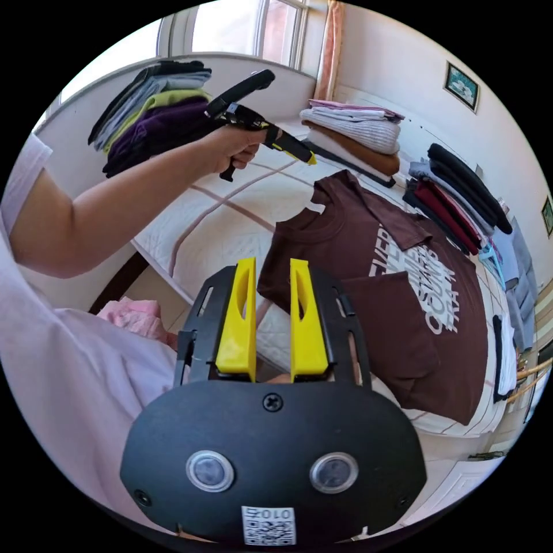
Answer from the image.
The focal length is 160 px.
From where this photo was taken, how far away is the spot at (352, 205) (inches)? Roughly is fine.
15 in
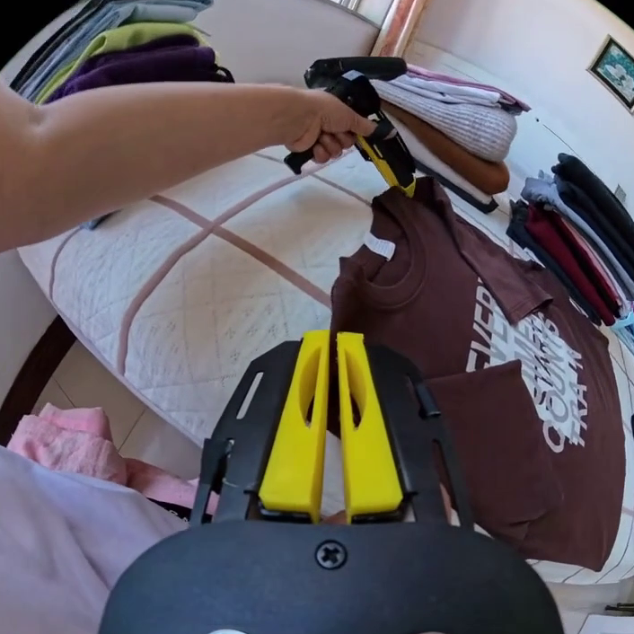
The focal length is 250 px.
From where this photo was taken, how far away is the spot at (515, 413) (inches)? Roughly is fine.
10 in
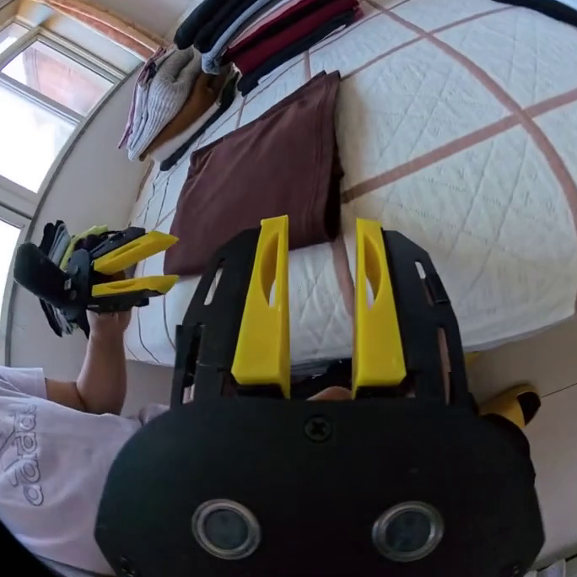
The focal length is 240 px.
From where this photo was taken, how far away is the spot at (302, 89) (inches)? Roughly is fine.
13 in
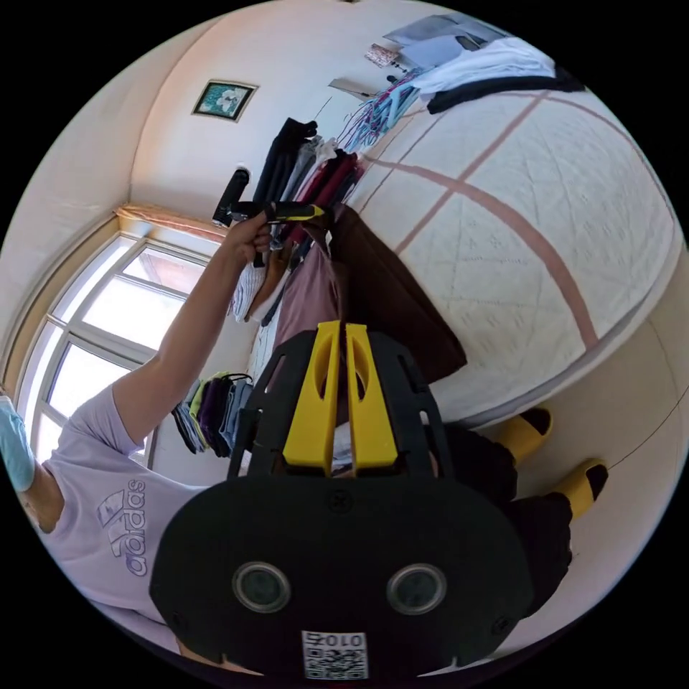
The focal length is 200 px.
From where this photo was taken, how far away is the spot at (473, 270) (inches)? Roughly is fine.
6 in
